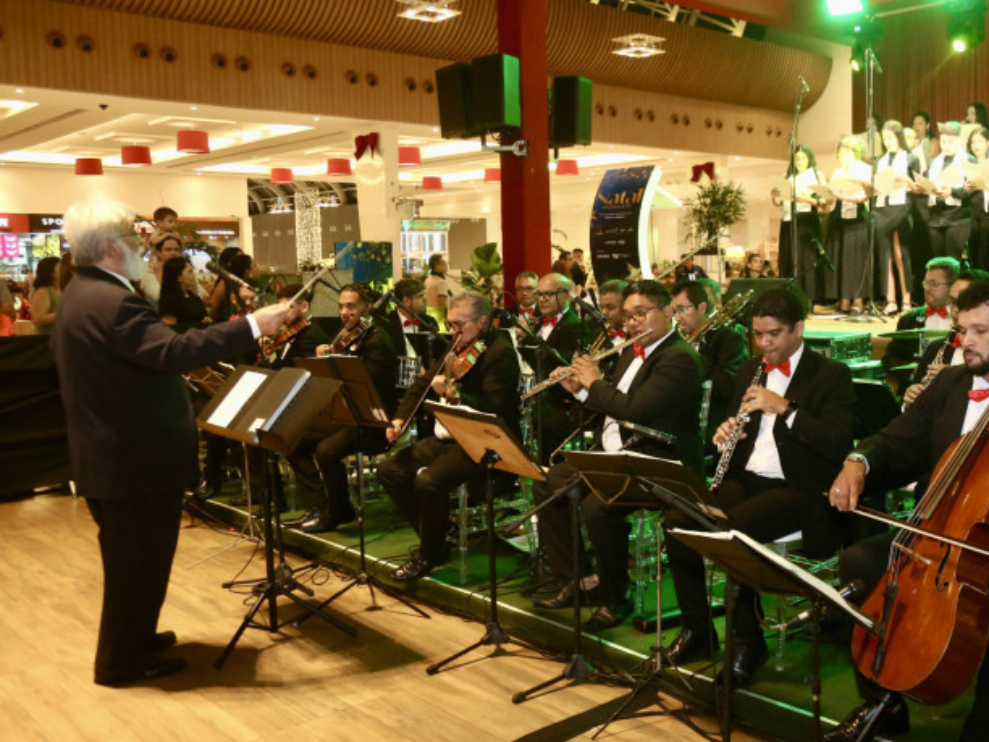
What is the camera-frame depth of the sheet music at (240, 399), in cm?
412.1
